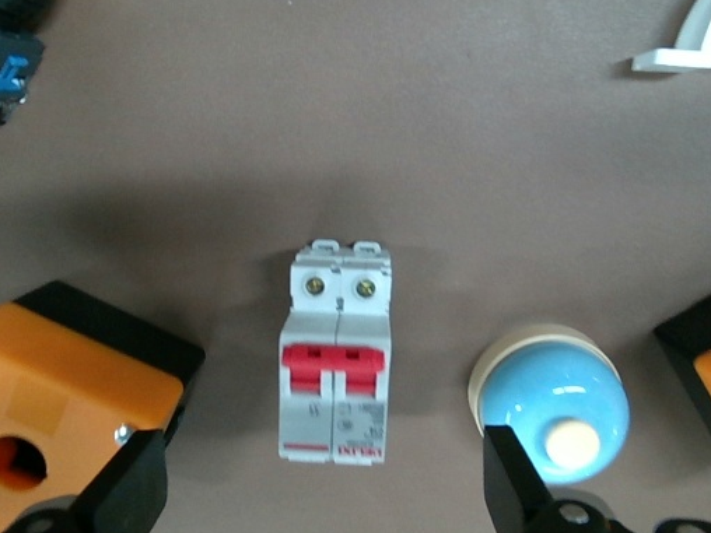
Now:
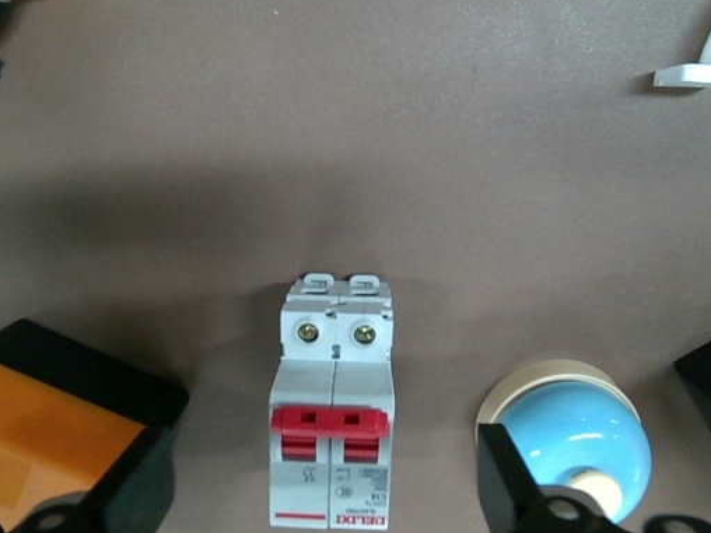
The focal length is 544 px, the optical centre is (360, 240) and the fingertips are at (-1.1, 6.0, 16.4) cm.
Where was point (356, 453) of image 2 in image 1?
[356, 388]
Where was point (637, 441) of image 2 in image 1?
[617, 397]
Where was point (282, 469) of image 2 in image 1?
[290, 404]
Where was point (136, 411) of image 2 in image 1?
[160, 361]
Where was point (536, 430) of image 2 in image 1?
[522, 383]
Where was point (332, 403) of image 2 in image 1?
[336, 342]
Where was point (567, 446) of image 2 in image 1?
[551, 399]
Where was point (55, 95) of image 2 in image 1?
[90, 76]
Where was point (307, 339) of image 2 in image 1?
[314, 292]
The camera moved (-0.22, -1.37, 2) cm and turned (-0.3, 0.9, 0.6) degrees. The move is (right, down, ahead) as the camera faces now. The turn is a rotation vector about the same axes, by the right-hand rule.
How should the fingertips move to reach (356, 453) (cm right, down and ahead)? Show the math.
Same point in image 1: (356, 388)
Lens distortion: small
Corrected for the turn = (356, 388) rotated by (0.3, -0.9, -0.6) degrees = (349, 385)
Parallax in y = 385 - 453 = -68 px
Pixels from centre = 385 - 240 = 145 px
Depth = (focal length * move down - pixels from centre * move ahead) / parallax = (544 * (-1.37) - 145 * 2) / (-68) = (-745.28 - 290) / (-68) = -1035.28 / (-68) = 15.2 cm
Right of the camera = (x - centre x) * depth / focal length = (356 - 360) * 15.2 / 544 = -0.1 cm
Down from the camera = (y - centre y) * depth / focal length = (453 - 240) * 15.2 / 544 = 6.0 cm
Offset = (right, down, depth) - fingertips = (-0.1, 6.0, 15.2) - (-1.1, 6.0, 16.4) = (1.0, 0.0, -1.2) cm
Is that point where the fingertips would close? yes
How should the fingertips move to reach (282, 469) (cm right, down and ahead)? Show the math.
Same point in image 1: (290, 404)
Lens distortion: small
Corrected for the turn = (290, 404) rotated by (0.3, -0.9, -0.6) degrees = (283, 402)
Parallax in y = 402 - 469 = -67 px
Pixels from centre = 402 - 240 = 162 px
Depth = (focal length * move down - pixels from centre * move ahead) / parallax = (544 * (-1.37) - 162 * 2) / (-67) = (-745.28 - 324) / (-67) = -1069.28 / (-67) = 16.0 cm
Right of the camera = (x - centre x) * depth / focal length = (282 - 360) * 16.0 / 544 = -2.3 cm
Down from the camera = (y - centre y) * depth / focal length = (469 - 240) * 16.0 / 544 = 6.7 cm
Offset = (right, down, depth) - fingertips = (-2.3, 6.7, 16.0) - (-1.1, 6.0, 16.4) = (-1.2, 0.7, -0.4) cm
Is that point where the fingertips would close? yes
